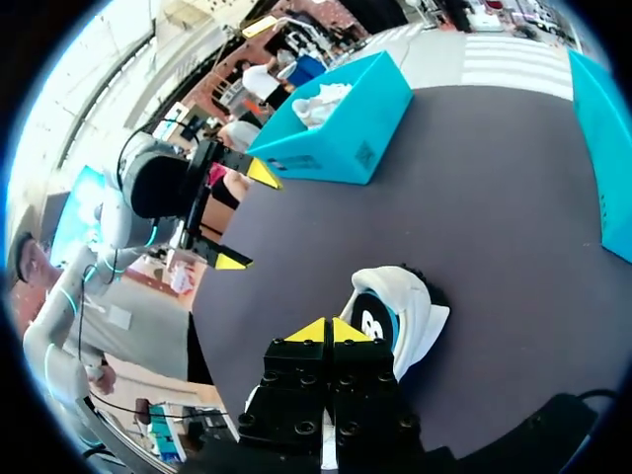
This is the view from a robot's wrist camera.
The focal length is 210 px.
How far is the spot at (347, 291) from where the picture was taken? 30.5 centimetres
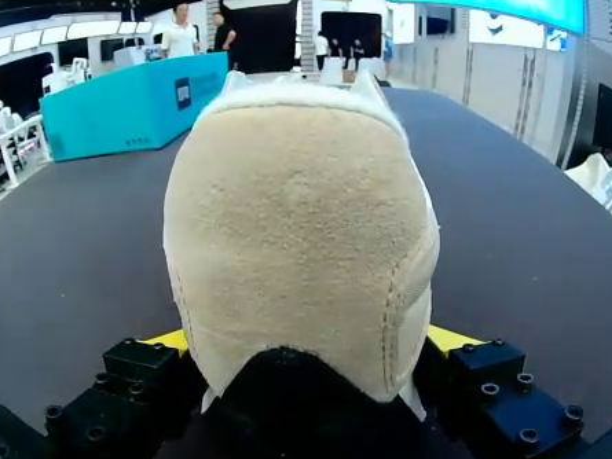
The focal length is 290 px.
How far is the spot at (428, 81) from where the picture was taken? 535.7 centimetres
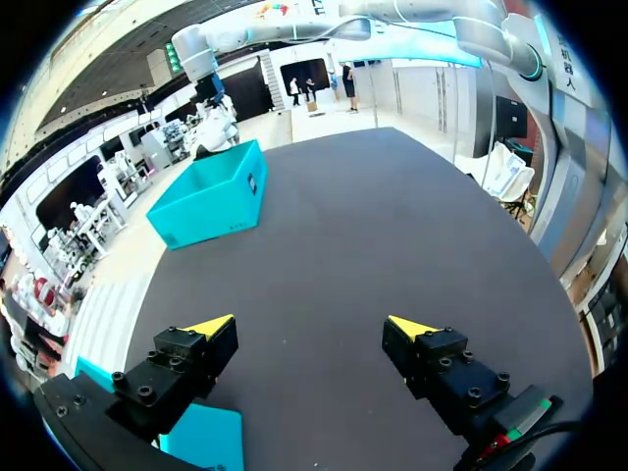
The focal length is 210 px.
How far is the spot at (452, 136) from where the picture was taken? 266.8 centimetres
